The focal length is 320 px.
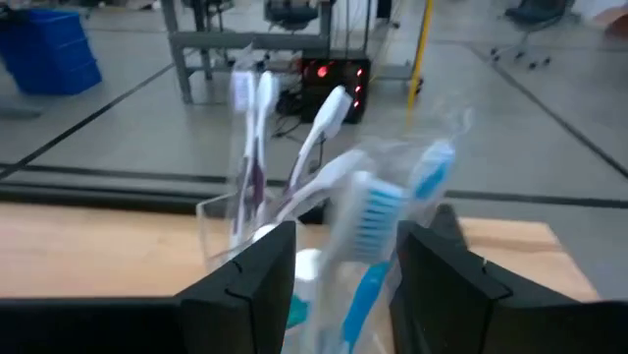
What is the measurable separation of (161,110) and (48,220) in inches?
94.76

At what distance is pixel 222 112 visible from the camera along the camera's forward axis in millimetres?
2457

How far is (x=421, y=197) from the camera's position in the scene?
0.140 m

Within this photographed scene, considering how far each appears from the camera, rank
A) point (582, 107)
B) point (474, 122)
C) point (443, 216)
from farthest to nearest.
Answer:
point (582, 107)
point (474, 122)
point (443, 216)

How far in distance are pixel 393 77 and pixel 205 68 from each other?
1.649 m

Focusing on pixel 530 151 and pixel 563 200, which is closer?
pixel 563 200

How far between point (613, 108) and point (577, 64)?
1380 mm

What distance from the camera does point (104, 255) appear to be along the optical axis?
0.968ft

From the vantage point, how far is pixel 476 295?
60 millimetres

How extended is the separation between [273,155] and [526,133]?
1.834 meters

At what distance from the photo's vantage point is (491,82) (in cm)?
313.9

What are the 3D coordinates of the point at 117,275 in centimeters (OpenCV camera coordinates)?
(-17.6, 8.6, 27.7)

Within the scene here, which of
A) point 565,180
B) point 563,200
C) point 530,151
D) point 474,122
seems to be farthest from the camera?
point 474,122

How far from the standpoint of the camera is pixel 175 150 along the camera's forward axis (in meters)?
1.999

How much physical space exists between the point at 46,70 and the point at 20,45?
0.214 m

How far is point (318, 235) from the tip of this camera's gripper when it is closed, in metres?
0.216

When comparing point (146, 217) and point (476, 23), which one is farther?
point (476, 23)

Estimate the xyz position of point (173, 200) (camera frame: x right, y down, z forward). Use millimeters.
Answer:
(-152, 23, 336)

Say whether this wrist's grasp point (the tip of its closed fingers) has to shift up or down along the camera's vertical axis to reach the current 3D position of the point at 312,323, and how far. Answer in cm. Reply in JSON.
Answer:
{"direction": "down", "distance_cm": 5.9}

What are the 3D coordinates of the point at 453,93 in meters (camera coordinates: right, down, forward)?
(1.259, -0.768, 2.853)

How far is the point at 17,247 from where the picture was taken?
0.986 ft

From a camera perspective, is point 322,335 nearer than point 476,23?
Yes

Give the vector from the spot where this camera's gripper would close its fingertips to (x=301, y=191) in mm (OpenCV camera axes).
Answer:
(-18, -11, 70)

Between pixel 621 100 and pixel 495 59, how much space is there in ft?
4.452

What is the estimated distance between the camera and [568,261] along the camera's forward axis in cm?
29.8

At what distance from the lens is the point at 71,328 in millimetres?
34

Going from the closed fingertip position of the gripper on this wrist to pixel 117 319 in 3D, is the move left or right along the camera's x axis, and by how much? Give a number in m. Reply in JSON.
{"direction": "left", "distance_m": 0.032}
